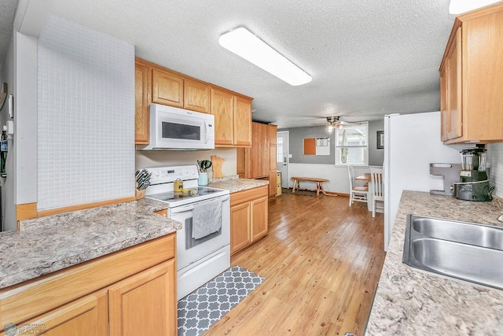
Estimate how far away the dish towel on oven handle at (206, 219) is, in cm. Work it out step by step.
Edges: (205, 202), (205, 236)
True size ≈ 33.6 cm
Apparent size = 236 - 202 = 34 px
Focal length ≈ 220 px
Distance from the camera = focal length · true size / apparent size = 220 · 33.6 / 34 = 217.4 cm
